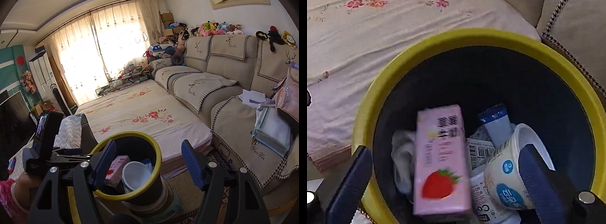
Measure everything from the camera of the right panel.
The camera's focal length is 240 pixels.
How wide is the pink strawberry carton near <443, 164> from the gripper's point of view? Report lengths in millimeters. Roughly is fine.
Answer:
About 54 millimetres.
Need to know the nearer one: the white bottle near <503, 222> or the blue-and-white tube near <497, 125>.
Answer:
It's the white bottle.
